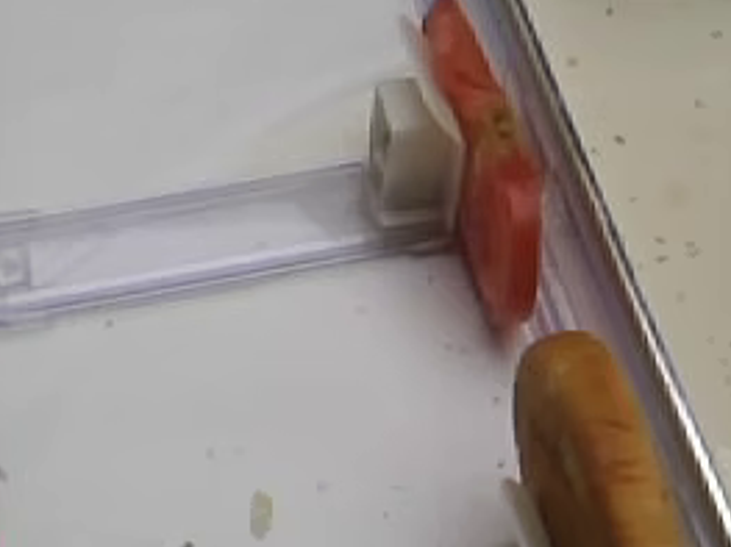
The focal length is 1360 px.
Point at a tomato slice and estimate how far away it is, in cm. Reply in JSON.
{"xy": [501, 184], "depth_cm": 33.9}
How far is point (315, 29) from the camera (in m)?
0.438
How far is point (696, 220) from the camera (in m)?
0.393
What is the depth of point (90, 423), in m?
0.368
